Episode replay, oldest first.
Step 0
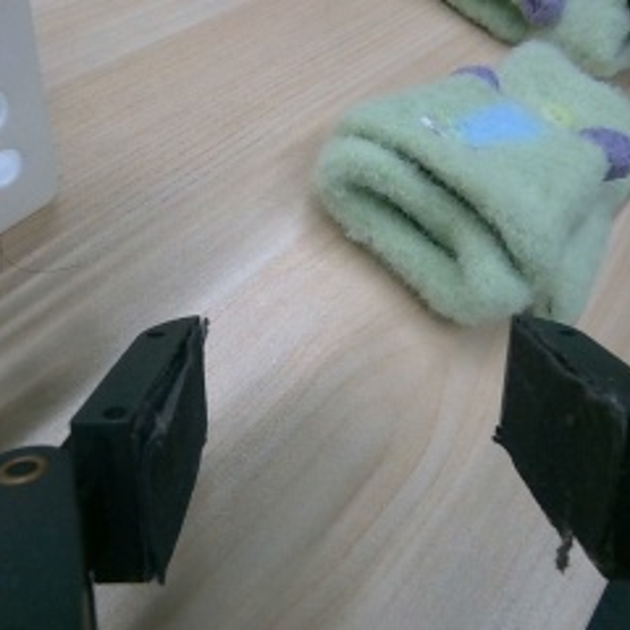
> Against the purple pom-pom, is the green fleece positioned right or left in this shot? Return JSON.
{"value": "left"}
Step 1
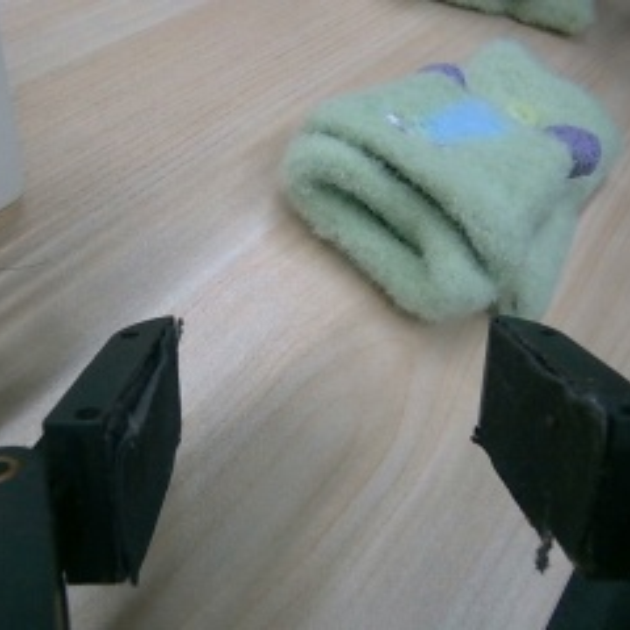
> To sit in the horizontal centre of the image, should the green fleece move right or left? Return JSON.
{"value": "left"}
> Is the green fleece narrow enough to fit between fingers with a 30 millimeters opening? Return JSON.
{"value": false}
